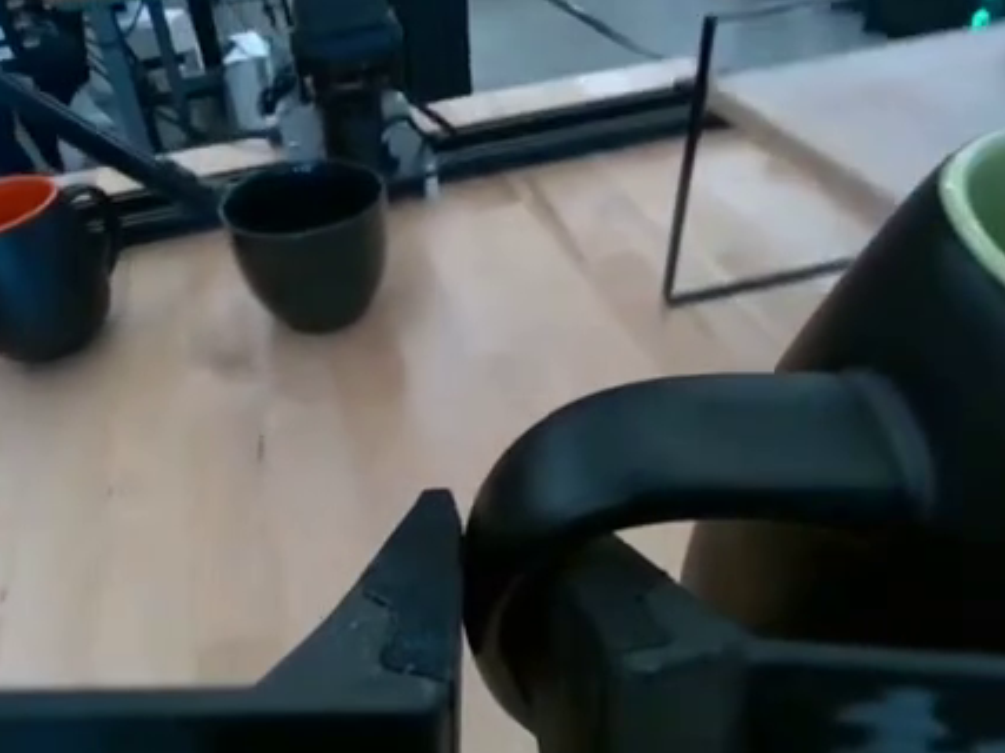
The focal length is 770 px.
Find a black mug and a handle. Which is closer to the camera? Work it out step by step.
Black mug: pixel (24, 262), depth ≈ 48.1 cm
Handle: pixel (791, 448), depth ≈ 8.1 cm
Depths: 8.1 < 48.1
Closer: handle
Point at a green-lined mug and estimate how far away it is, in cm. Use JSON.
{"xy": [912, 471], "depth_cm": 7.8}
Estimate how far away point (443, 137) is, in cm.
69.9
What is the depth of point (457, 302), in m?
0.54
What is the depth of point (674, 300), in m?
0.51
